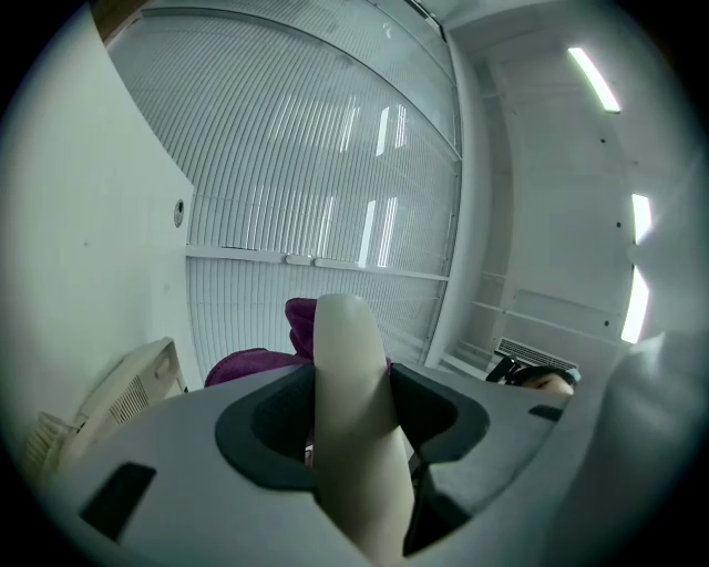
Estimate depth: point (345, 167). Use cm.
62.0 cm.
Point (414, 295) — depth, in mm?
Looks like 1120 mm.
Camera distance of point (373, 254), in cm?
About 81.0 cm.
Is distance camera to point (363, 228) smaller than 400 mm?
No
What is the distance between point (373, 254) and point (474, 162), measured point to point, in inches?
Just about 69.7 in.
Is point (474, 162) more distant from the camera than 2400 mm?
No
